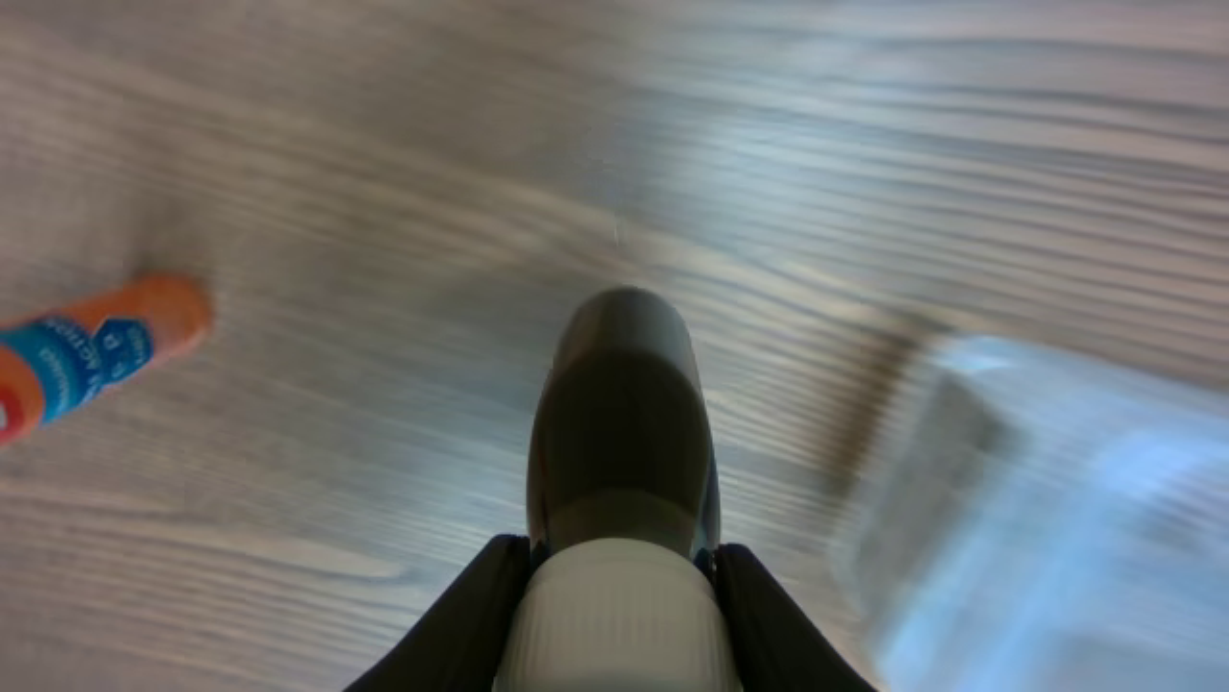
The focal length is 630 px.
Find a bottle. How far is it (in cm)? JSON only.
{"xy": [73, 348], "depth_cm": 14.9}
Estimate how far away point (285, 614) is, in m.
0.25
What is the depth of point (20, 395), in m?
0.14
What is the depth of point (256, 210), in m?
0.19
